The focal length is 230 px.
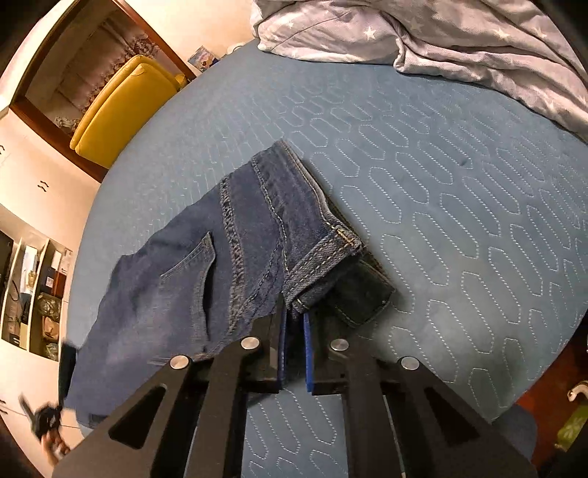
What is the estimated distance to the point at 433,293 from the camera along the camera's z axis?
0.483ft

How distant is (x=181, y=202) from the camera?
0.349 metres

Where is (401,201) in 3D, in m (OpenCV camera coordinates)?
(0.096, -0.040, 0.187)

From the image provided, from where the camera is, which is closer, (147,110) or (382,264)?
(382,264)

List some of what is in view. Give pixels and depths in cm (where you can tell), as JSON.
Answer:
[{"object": "yellow armchair", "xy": [121, 107]}, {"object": "blue quilted mattress", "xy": [441, 202], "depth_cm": 17.0}, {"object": "grey star-print duvet", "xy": [459, 40]}]

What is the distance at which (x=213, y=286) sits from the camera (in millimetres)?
216

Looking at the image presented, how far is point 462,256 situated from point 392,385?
5.39 inches

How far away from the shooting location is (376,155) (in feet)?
0.717

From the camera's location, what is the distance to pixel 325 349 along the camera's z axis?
0.078m

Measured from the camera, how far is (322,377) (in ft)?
0.213

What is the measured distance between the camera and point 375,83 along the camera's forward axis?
27.7cm

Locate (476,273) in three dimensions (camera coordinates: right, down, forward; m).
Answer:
(0.141, 0.022, 0.135)

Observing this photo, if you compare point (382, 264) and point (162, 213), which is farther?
point (162, 213)

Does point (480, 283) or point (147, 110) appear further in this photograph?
point (147, 110)

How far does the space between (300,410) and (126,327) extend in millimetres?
309

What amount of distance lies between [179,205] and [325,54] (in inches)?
17.06

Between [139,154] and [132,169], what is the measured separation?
109mm

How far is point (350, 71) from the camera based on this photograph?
0.321 meters
